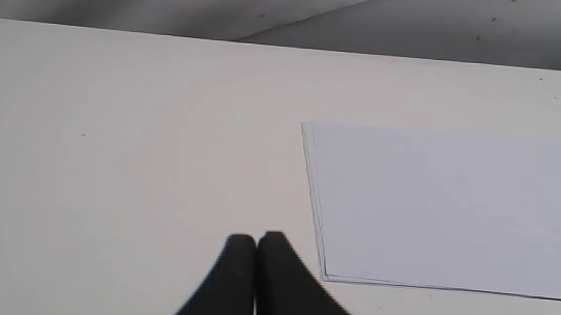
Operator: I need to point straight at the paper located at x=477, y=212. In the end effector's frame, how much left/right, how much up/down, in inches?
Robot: 7.2 in right, 4.8 in down.
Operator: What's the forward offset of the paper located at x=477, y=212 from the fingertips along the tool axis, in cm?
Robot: About 27.7 cm.
